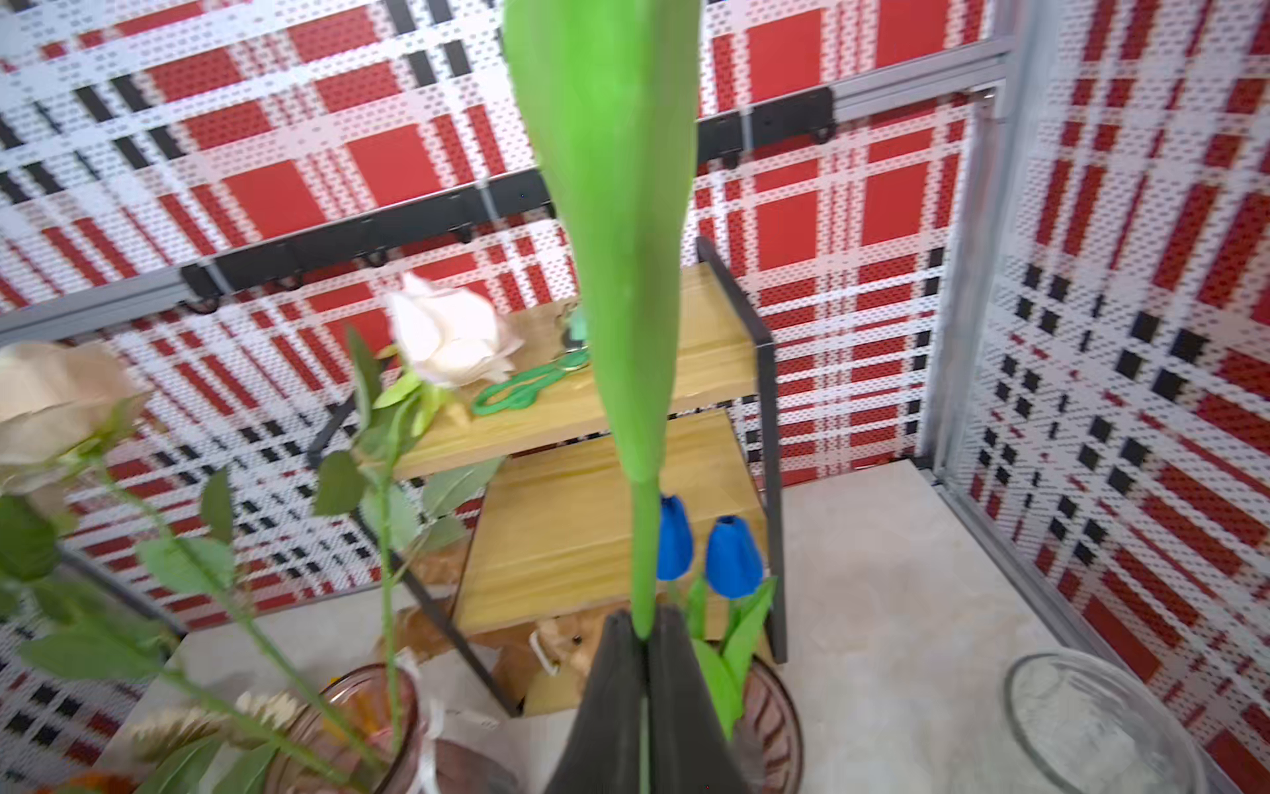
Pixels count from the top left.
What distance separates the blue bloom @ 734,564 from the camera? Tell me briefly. Roughly 24.3 centimetres.
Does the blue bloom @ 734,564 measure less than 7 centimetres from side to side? Yes
